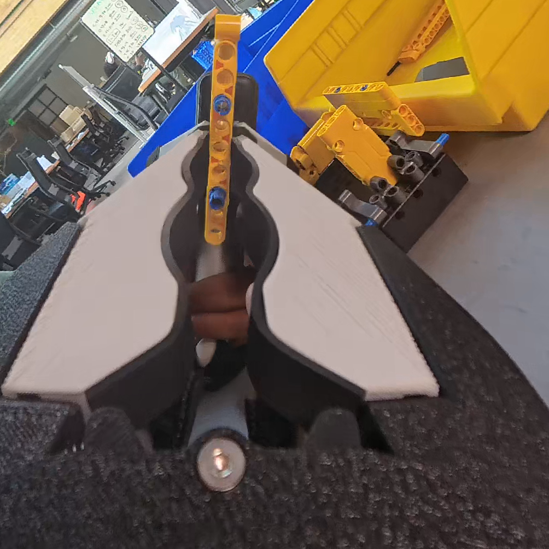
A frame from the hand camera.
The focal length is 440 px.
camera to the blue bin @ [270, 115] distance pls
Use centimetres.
The depth of the blue bin @ [270, 115] is 41 centimetres.
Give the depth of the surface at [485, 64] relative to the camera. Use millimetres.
From where the picture was taken, the surface at [485, 64] is about 213 millimetres away.
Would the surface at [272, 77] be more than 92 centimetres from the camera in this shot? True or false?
false
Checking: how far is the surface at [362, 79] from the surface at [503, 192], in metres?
distance from the surface at [362, 79] to the surface at [503, 192] is roughly 0.22 metres
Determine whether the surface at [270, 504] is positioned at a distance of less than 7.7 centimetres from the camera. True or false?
true
